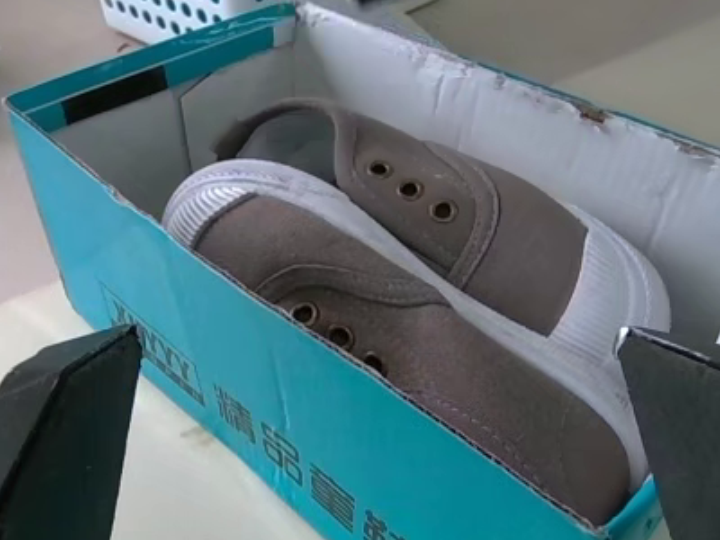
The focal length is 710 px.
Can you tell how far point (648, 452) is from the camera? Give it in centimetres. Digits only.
10
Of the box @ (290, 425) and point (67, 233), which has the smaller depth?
box @ (290, 425)
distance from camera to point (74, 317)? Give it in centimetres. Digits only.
28
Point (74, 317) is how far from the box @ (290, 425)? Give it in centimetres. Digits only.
14
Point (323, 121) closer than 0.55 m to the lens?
yep
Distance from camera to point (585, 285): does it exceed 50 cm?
nope
